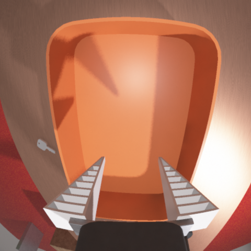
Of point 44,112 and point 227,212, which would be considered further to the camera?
point 227,212

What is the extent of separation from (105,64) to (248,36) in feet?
0.812

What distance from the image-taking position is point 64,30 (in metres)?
0.130

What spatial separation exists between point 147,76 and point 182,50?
6.5 centimetres

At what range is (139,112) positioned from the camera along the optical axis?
0.228m

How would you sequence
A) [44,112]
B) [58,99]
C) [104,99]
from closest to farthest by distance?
[58,99]
[104,99]
[44,112]

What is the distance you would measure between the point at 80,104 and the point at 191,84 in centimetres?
17.7

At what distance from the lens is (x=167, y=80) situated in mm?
204

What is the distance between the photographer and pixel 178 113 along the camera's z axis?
0.729 feet

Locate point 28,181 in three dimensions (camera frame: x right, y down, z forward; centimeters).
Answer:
(-118.0, 66.3, 142.8)

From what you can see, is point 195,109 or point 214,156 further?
point 214,156

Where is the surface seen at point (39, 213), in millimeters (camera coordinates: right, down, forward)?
(-1364, 1366, 1760)

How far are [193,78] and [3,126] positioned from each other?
1.640 meters

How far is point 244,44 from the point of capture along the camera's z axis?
0.162 meters

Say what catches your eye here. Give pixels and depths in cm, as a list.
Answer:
- bin (131, 105): 22.4 cm
- key (44, 146): 27.2 cm

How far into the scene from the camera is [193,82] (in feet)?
0.649

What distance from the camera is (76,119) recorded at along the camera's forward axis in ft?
0.772

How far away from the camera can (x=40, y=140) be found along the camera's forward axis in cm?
26.7
